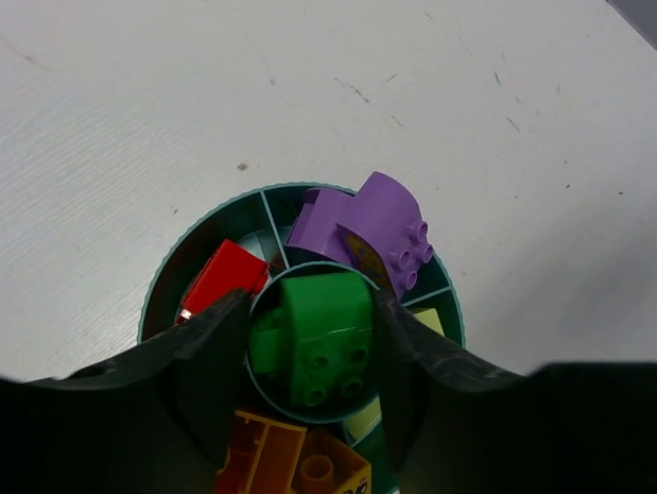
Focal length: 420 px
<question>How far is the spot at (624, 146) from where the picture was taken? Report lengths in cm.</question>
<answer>Approx. 37.1 cm.</answer>
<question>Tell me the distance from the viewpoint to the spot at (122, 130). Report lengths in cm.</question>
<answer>Approx. 28.5 cm.</answer>
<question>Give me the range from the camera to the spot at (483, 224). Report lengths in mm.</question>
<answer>Approx. 325 mm.</answer>
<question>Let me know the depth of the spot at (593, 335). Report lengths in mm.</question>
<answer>Approx. 322 mm.</answer>
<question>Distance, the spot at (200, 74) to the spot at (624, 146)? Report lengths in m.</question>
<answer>Approx. 0.367 m.</answer>
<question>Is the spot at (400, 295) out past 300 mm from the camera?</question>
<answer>No.</answer>
